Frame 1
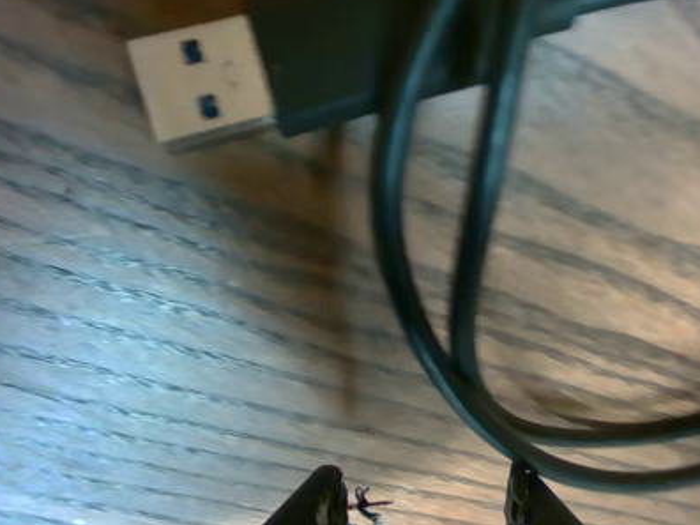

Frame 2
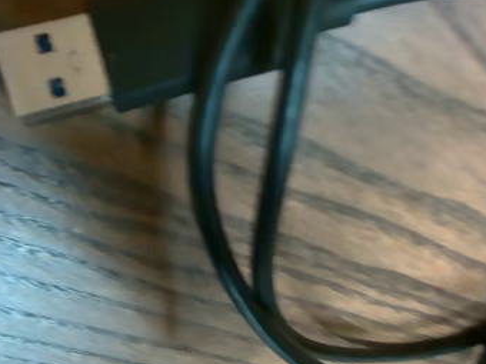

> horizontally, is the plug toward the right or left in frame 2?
left
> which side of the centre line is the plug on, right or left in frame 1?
left
